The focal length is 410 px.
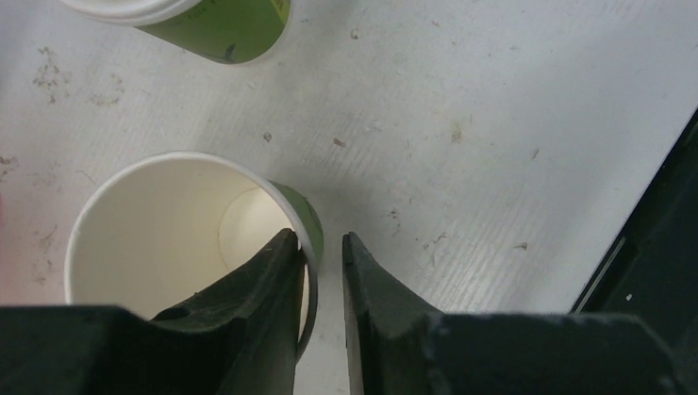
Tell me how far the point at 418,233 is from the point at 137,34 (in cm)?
21.4

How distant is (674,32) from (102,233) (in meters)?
0.283

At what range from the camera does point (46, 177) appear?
263 millimetres

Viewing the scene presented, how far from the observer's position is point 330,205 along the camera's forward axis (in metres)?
0.238

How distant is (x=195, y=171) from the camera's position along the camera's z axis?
0.509 feet

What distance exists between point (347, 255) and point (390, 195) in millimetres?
120

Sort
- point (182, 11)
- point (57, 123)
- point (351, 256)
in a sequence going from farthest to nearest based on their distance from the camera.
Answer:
point (57, 123) > point (182, 11) > point (351, 256)

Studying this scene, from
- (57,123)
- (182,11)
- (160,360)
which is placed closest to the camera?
(160,360)

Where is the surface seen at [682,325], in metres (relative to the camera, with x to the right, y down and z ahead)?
(0.170, 0.065, 0.213)

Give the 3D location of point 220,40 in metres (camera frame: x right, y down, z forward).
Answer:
(-0.060, -0.073, 0.185)

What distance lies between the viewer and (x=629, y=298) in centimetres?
21.7

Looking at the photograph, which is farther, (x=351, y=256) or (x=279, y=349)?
(x=351, y=256)

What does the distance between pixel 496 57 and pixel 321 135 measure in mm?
106

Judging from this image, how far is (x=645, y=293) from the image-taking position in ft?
0.708

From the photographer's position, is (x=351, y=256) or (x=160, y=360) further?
(x=351, y=256)

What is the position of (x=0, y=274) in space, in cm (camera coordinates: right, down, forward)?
(-24.1, 5.3, 27.0)

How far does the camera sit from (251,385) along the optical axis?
64 millimetres

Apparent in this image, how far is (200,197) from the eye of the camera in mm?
184

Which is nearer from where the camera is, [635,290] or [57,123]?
[635,290]

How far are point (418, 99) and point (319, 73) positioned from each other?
0.059 m

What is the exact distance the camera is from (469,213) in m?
0.227

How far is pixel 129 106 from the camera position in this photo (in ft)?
0.833
